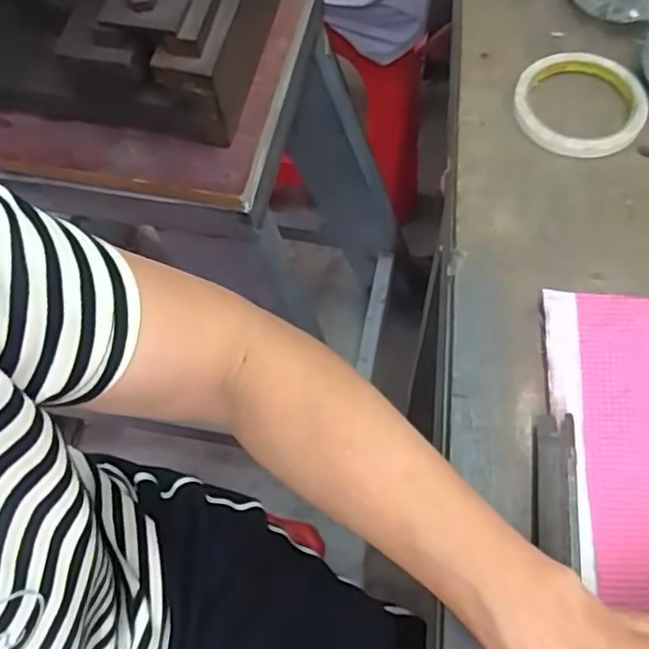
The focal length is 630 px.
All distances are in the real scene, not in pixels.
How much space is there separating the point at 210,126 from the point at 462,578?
403mm

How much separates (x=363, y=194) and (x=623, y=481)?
0.676m

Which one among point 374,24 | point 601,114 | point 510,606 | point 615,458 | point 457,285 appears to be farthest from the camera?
point 374,24

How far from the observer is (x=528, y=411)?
385 millimetres

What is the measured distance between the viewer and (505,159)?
0.465 metres

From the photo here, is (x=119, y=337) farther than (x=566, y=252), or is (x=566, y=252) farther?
(x=566, y=252)

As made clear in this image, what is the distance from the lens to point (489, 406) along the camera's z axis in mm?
386

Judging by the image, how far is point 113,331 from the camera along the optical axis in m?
0.265

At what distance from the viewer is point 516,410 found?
1.264 ft

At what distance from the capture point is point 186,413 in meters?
0.333

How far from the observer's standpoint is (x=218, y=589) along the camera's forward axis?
0.530m

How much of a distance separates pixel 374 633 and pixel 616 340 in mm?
339

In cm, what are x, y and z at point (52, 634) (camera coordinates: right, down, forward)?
(-11.4, 13.1, 26.4)

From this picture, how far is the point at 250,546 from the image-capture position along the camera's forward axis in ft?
1.795

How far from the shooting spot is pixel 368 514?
297 mm

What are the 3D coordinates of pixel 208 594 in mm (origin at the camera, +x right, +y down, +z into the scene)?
(-97, 227, 526)

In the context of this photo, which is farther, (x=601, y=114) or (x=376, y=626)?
(x=376, y=626)

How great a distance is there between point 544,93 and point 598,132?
5.7 cm

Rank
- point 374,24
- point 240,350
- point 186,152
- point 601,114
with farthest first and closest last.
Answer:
point 374,24 > point 186,152 > point 601,114 > point 240,350

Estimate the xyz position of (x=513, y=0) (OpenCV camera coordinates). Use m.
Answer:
(0.162, -0.275, 0.544)

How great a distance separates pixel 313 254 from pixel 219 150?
70.5 centimetres

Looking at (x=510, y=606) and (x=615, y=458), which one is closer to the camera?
(x=510, y=606)

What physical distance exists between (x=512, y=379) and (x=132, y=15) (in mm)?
371
